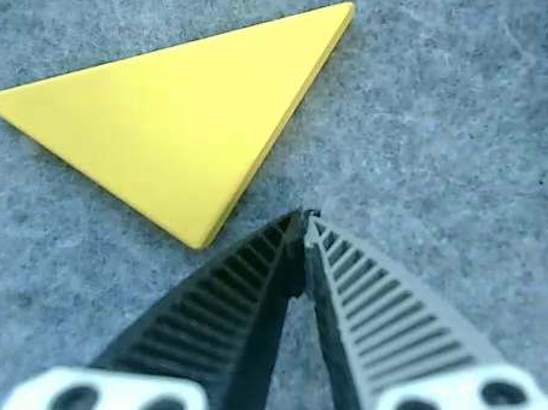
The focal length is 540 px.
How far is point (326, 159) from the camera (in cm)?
12.9
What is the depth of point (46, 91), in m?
0.130
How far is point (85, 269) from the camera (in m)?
0.134
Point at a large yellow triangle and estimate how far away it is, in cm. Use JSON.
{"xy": [174, 126], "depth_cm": 12.5}
